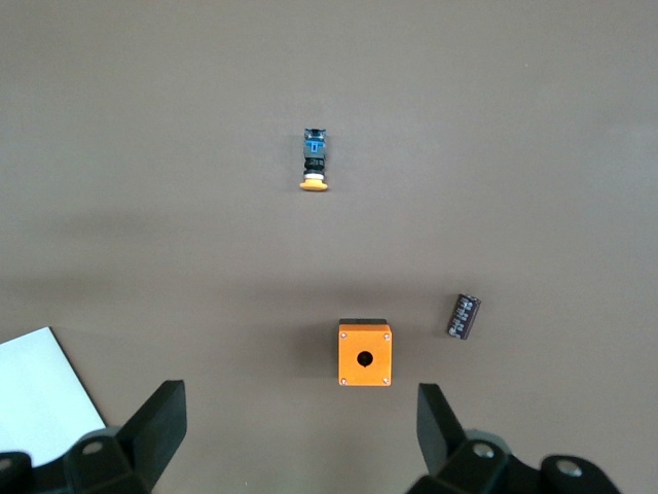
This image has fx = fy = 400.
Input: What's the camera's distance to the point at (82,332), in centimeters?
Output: 61.8
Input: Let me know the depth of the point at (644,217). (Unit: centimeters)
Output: 57.4
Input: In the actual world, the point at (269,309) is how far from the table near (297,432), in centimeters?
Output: 20.4
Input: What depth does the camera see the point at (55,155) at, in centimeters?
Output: 58.8
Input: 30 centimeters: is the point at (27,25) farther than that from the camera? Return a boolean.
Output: True
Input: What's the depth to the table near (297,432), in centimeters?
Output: 62.6
